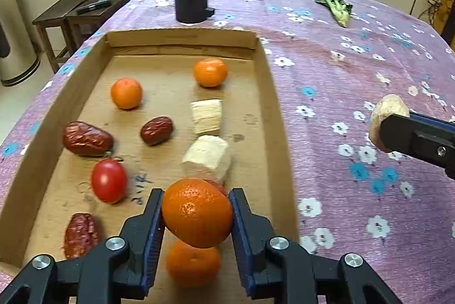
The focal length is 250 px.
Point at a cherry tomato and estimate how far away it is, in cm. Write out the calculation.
Pixel: (109, 181)
Opposite edges: (109, 157), (109, 204)
Size in the image = 204 - 157 = 47 px
True size ≈ 3.5 cm
Depth = focal length · true size / size in the image = 250 · 3.5 / 47 = 18.6 cm
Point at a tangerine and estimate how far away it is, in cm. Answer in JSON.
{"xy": [196, 217], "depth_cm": 9.7}
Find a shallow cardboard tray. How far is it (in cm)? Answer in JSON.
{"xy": [272, 92], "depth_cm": 23.5}
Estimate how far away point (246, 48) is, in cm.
30.9
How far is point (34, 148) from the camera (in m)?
0.182
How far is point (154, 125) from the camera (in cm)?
21.5
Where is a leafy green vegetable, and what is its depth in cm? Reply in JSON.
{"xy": [333, 4], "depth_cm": 45.1}
